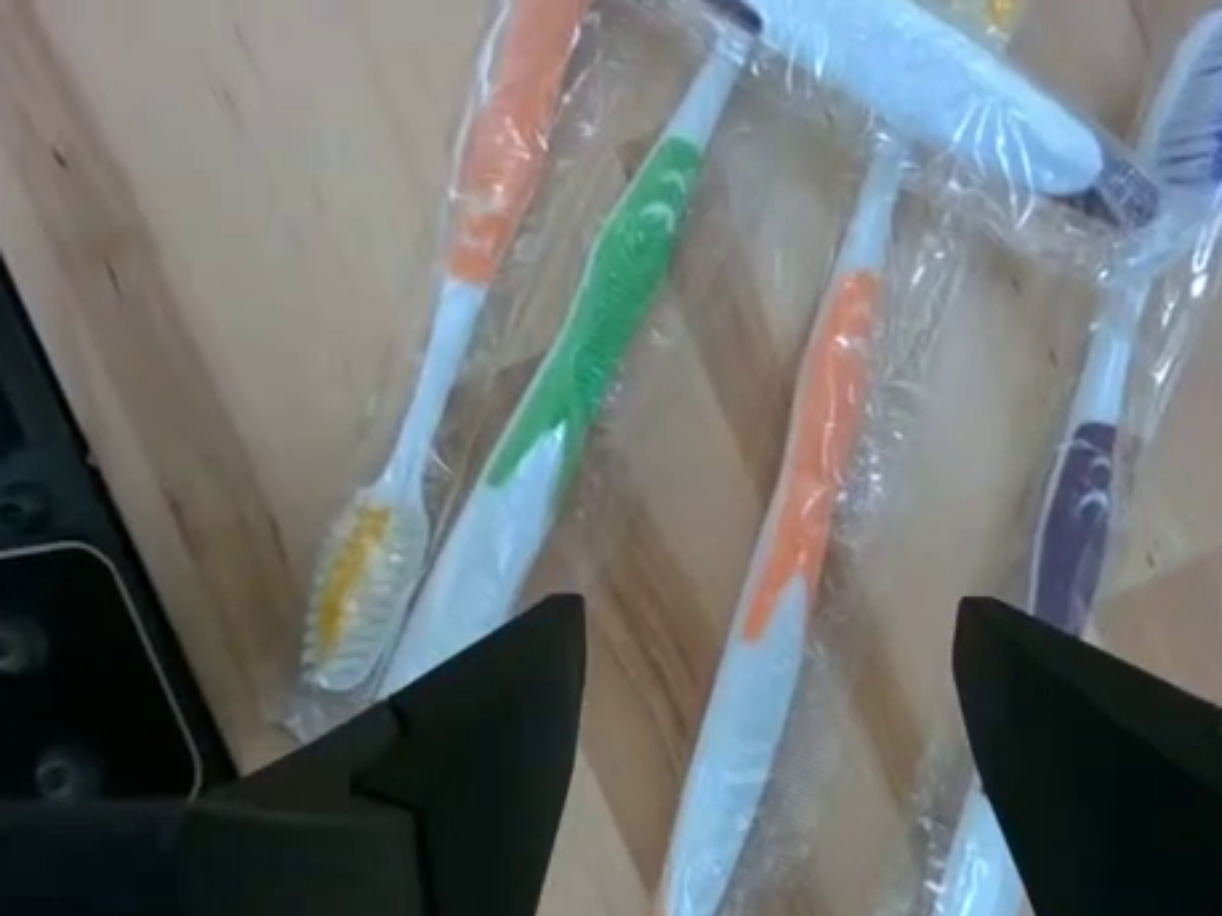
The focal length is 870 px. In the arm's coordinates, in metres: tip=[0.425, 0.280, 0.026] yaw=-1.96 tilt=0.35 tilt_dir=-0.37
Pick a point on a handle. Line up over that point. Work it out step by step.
Handle: pixel (504, 155)
Going straight down, the gripper lands at: (756, 595)
Offset right in the image ~ -0.040 m
Offset up in the image ~ 0.069 m
Image right, in the arm's axes = (cos(yaw), sin(yaw)) = (cos(-1.96), sin(-1.96)) = (-0.379, -0.925)
Image up, in the arm's axes = (-sin(yaw), cos(yaw)) = (0.925, -0.379)
Move = offset right * image right + offset up * image up = -0.040 * (-0.379, -0.925) + 0.069 * (0.925, -0.379) = (0.079, 0.011) m
Target = tip + move = (0.425, 0.280) + (0.079, 0.011) = (0.504, 0.291) m
Length of the move = sqrt(0.079**2 + 0.011**2) = 0.080 m
Lined up before the move (within 0.02 m)? 0.080 >= 0.02, so no
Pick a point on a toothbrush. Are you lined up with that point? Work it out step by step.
Toothbrush: pixel (770, 627)
Going straight down, the gripper lands at: (756, 595)
Offset right in the image ~ 0.002 m
Offset up in the image ~ -0.006 m
Image right, in the arm's axes = (cos(yaw), sin(yaw)) = (cos(-1.96), sin(-1.96)) = (-0.379, -0.925)
Image up, in the arm's axes = (-sin(yaw), cos(yaw)) = (0.925, -0.379)
Move = offset right * image right + offset up * image up = 0.002 * (-0.379, -0.925) + (-0.006) * (0.925, -0.379) = (-0.006, 0.000) m
Target = tip + move = (0.425, 0.280) + (-0.006, 0.000) = (0.419, 0.280) m
Length of the move = sqrt((-0.006)**2 + 0.000**2) = 0.006 m
Lined up (within 0.02 m)? 0.006 < 0.02, so yes
